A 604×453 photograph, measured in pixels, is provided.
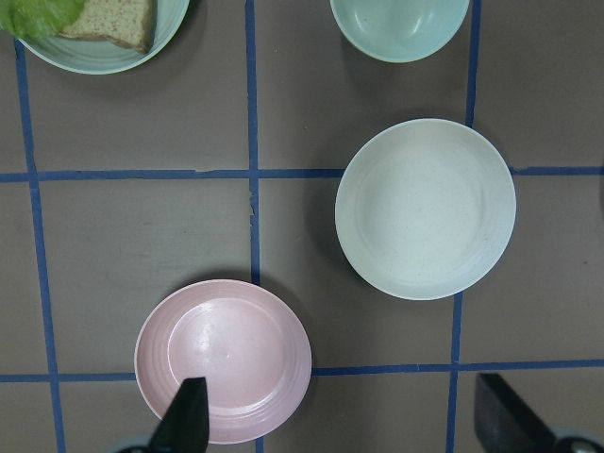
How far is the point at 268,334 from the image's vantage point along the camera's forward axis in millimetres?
530

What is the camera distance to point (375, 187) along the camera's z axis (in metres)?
0.497

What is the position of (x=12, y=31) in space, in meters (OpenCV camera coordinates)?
(-0.288, -0.191, 0.425)

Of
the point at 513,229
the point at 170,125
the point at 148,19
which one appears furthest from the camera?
the point at 513,229

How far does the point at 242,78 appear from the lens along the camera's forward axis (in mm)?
479

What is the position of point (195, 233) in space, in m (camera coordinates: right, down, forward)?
(-0.128, 0.009, 0.506)

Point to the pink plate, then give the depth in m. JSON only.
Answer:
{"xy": [224, 360], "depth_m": 0.534}

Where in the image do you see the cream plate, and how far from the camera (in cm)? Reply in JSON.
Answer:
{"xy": [425, 209], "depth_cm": 50.4}

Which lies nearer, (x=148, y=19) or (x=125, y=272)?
(x=148, y=19)

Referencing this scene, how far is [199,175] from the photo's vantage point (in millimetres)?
495

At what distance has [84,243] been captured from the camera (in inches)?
19.79

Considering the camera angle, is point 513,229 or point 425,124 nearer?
point 425,124

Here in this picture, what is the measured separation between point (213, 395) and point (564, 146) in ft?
1.687

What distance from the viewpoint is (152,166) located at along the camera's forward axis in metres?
0.491

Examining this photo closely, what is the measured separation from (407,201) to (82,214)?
0.371m

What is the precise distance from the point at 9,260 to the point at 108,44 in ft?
0.886

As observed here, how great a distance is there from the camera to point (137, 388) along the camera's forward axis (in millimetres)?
537

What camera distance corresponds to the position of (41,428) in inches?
21.28

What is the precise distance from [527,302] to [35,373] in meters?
0.606
